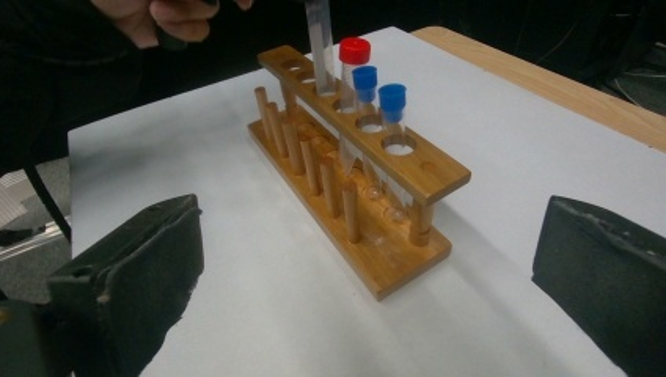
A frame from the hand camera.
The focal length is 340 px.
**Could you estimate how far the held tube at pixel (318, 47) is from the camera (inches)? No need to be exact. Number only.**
10

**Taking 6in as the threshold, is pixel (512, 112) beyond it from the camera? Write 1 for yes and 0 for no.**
1

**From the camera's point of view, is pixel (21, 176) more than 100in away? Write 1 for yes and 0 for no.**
0

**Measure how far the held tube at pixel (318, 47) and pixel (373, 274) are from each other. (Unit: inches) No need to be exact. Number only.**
7

